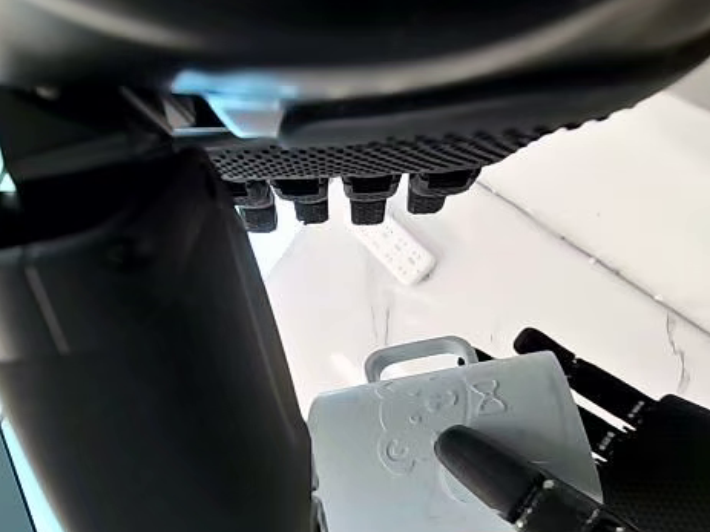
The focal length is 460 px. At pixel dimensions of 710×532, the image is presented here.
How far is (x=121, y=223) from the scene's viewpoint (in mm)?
48

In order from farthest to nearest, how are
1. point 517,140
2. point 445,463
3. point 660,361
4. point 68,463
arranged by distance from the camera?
point 660,361
point 445,463
point 517,140
point 68,463

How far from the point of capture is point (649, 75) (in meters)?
0.054

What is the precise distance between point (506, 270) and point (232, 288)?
2.566ft

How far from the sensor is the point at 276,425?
0.062m

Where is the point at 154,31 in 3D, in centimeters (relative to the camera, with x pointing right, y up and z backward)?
(-1.9, 2.1, -4.4)

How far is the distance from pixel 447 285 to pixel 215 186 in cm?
80.6

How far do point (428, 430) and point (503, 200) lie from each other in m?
0.694

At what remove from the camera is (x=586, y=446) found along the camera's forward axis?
173mm

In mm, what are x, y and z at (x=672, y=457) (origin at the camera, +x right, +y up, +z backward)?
(137, -83, -202)

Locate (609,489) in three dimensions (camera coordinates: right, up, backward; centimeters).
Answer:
(11.8, -10.4, -21.3)

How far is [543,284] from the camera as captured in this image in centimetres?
75.6

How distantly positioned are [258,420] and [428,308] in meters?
0.809

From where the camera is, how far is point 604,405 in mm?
231

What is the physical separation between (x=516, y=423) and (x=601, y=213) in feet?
1.342

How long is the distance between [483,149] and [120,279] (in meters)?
0.057

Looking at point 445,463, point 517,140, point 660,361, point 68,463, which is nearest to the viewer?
point 68,463

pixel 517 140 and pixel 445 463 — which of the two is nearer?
pixel 517 140

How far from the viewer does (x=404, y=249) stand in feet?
2.902

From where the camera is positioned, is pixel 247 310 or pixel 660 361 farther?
pixel 660 361

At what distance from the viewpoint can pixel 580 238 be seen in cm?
68.5

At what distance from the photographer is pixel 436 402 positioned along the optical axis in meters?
0.197

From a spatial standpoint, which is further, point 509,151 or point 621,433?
point 621,433
